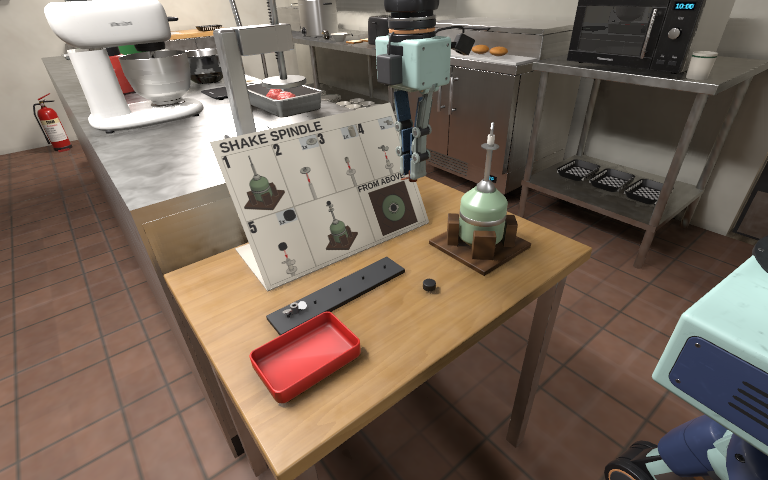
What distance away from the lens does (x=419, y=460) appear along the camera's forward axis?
1.262 m

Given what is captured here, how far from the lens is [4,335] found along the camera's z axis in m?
1.789

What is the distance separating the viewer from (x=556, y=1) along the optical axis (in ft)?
8.246

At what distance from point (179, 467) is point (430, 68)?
4.563ft

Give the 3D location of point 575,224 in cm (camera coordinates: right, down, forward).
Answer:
(115.2, -9.3, 242.2)

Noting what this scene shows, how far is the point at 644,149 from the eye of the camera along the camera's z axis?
242.7cm

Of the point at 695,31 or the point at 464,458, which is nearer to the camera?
the point at 464,458

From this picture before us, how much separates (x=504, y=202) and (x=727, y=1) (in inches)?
66.17

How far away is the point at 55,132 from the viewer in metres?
3.767

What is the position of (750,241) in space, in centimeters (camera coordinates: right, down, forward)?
(201.2, 0.8, 221.0)

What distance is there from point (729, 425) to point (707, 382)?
0.036 m

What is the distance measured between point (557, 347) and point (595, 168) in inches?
52.29

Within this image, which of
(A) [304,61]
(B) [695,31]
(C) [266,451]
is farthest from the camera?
(A) [304,61]

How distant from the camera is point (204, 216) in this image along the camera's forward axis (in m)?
0.901

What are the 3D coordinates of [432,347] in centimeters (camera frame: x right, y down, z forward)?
(7.9, 17.6, 65.9)

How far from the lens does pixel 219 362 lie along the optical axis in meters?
0.647

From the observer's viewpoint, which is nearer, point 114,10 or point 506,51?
point 114,10

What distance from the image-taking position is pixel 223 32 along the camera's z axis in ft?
3.073

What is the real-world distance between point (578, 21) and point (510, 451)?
183.7 cm

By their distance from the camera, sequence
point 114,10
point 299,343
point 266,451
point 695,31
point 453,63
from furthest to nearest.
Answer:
1. point 453,63
2. point 695,31
3. point 114,10
4. point 299,343
5. point 266,451

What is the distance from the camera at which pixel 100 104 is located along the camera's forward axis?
1.237m

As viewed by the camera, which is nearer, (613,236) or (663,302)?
(663,302)

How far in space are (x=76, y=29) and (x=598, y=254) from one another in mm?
2356
